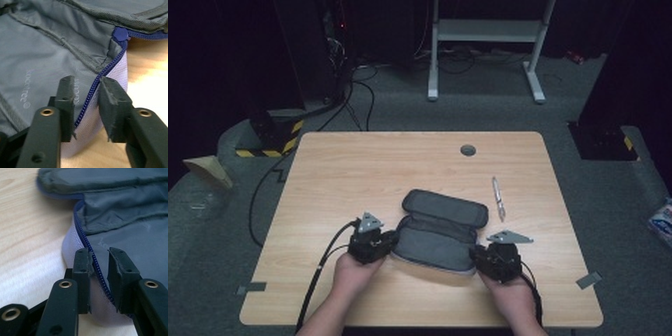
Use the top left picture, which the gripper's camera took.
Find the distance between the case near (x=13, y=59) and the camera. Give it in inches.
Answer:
approximately 6.7 inches
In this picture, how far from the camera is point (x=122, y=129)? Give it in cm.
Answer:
approximately 7.6 centimeters
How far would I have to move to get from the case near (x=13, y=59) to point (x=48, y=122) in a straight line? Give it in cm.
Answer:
approximately 13.3 centimeters
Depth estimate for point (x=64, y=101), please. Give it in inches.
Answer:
approximately 2.9 inches
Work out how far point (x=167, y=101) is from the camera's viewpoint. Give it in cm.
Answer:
approximately 13.3 centimeters
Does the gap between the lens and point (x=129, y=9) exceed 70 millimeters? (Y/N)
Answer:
Y
